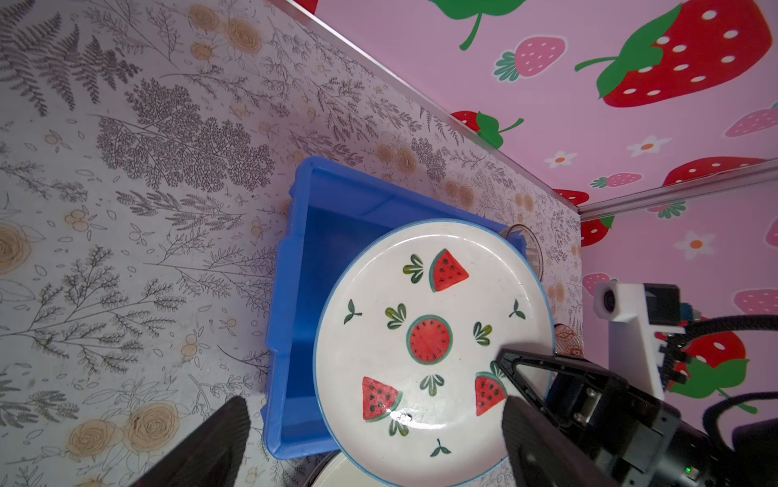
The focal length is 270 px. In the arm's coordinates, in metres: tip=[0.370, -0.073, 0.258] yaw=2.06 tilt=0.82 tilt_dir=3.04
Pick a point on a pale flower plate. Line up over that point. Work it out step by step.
Pale flower plate: at (439, 296)
Where the gripper would land: (278, 355)
Offset right in the picture ~ 0.115 m
Offset up in the picture ~ 0.043 m
Picture right, in the arm's axes = (cos(yaw), sin(yaw)) = (cos(2.06), sin(2.06)) = (-0.470, 0.883)
Picture up, in the arm's axes = (-sin(yaw), cos(yaw)) = (-0.883, -0.470)
Move = offset right * picture right + offset up * picture up = 0.115 * (-0.470, 0.883) + 0.043 * (-0.883, -0.470) = (-0.092, 0.081) m
New position = tip + move = (0.370, -0.073) + (-0.092, 0.081) = (0.278, 0.008) m
Distance to move = sqrt((-0.092)**2 + 0.081**2) = 0.123 m
Already lined up (within 0.02 m)? 0.123 >= 0.02, so no
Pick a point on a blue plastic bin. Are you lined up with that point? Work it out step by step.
Blue plastic bin: at (347, 207)
Where the gripper would land: (278, 355)
Offset right in the picture ~ 0.086 m
Offset up in the picture ~ 0.153 m
Picture right, in the arm's axes = (cos(yaw), sin(yaw)) = (cos(2.06), sin(2.06)) = (-0.470, 0.883)
Picture up, in the arm's axes = (-sin(yaw), cos(yaw)) = (-0.883, -0.470)
Move = offset right * picture right + offset up * picture up = 0.086 * (-0.470, 0.883) + 0.153 * (-0.883, -0.470) = (-0.176, 0.004) m
New position = tip + move = (0.370, -0.073) + (-0.176, 0.004) = (0.194, -0.069) m
Distance to move = sqrt((-0.176)**2 + 0.004**2) = 0.176 m
Lined up (within 0.02 m)? 0.176 >= 0.02, so no
